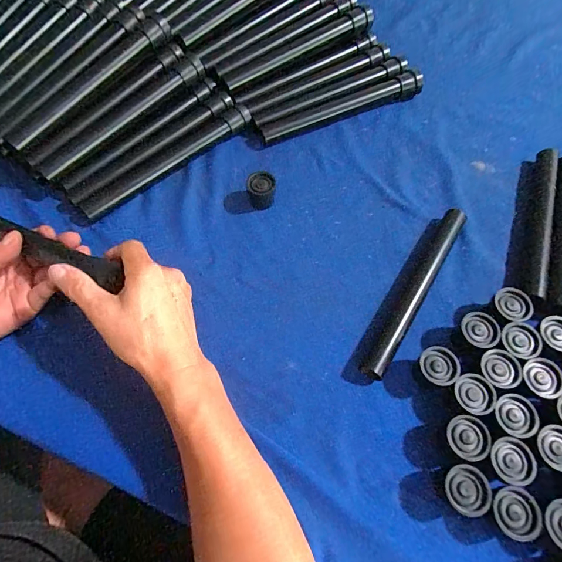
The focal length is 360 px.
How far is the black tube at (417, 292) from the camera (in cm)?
39.0
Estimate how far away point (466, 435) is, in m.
0.302
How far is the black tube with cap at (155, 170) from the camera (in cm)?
46.9
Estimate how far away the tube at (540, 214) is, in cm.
42.0
